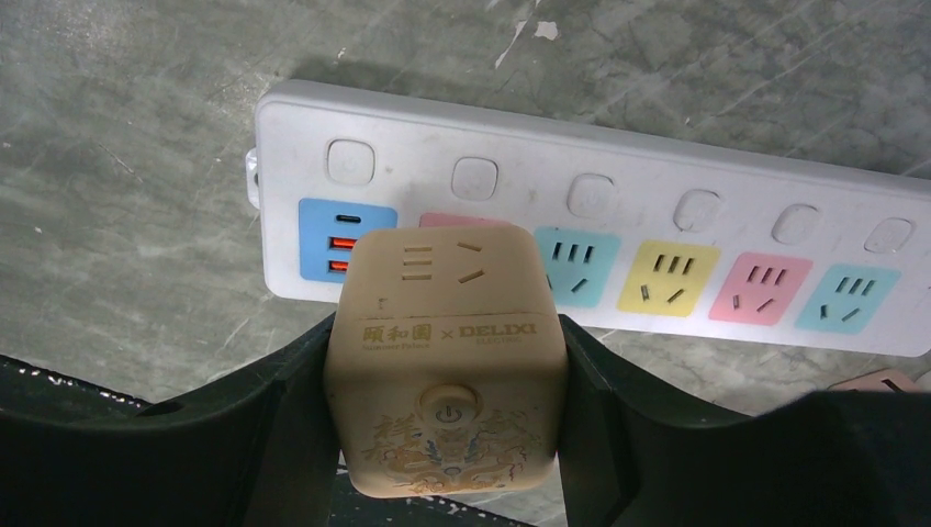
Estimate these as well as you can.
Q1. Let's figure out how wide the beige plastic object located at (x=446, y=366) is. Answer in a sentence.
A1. The width across the beige plastic object located at (x=446, y=366) works out to 5 cm.

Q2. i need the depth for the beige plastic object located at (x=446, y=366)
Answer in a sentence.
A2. The beige plastic object located at (x=446, y=366) lies at roughly 10 cm from the camera.

